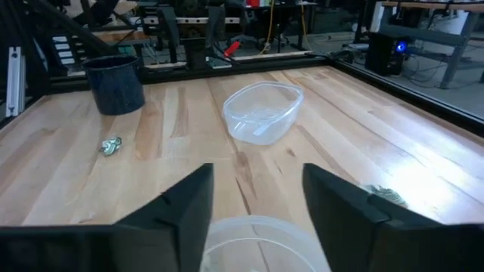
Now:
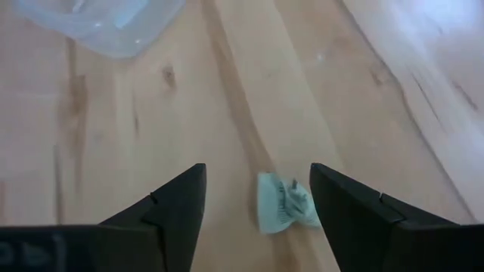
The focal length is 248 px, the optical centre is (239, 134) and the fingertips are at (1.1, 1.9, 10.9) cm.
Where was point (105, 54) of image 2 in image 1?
[254, 143]
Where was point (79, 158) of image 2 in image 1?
[251, 182]
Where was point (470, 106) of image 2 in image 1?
[456, 164]
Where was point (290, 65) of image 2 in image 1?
[353, 149]
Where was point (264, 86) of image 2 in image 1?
[343, 156]
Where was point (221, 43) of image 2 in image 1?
[313, 141]
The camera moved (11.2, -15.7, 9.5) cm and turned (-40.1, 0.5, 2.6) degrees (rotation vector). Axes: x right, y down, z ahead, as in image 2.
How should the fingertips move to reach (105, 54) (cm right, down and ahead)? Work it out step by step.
Match in image 1: (254, 143)
Lens distortion: small
Corrected for the turn = (254, 143) rotated by (40.1, -0.5, -2.6) degrees = (251, -61)
Parallax in x = 251 - 105 = 146 px
Pixels from centre = 251 - 239 = 12 px
Depth = (focal length * move right - pixels from centre * move ahead) / parallax = (248 * 11.2 - 12 * 9.5) / 146 = (2777.6 - 114) / 146 = 2663.6 / 146 = 18.2 cm
Right of the camera = (x - centre x) * depth / focal length = (105 - 239) * 18.2 / 248 = -9.8 cm
Down from the camera = (y - centre y) * depth / focal length = (54 - 134) * 18.2 / 248 = -5.9 cm
From the fingertips = (right, down, depth) - fingertips = (-9.8, -5.9, 18.2) - (1.1, 1.9, 10.9) = (-10.9, -7.8, 7.3) cm
If I closed now, would that point be between the fingertips? no
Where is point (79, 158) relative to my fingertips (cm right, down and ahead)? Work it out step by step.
Match in image 1: (251, 182)
Lens distortion: small
Corrected for the turn = (251, 182) rotated by (40.1, -0.5, -2.6) degrees = (248, -5)
Parallax in x = 248 - 79 = 169 px
Pixels from centre = 248 - 239 = 9 px
Depth = (focal length * move right - pixels from centre * move ahead) / parallax = (248 * 11.2 - 9 * 9.5) / 169 = (2777.6 - 85.5) / 169 = 2692.1 / 169 = 15.9 cm
Right of the camera = (x - centre x) * depth / focal length = (79 - 239) * 15.9 / 248 = -10.3 cm
Down from the camera = (y - centre y) * depth / focal length = (158 - 134) * 15.9 / 248 = 1.5 cm
From the fingertips = (right, down, depth) - fingertips = (-10.3, 1.5, 15.9) - (1.1, 1.9, 10.9) = (-11.4, -0.4, 5.0) cm
If I closed now, would that point be between the fingertips? no
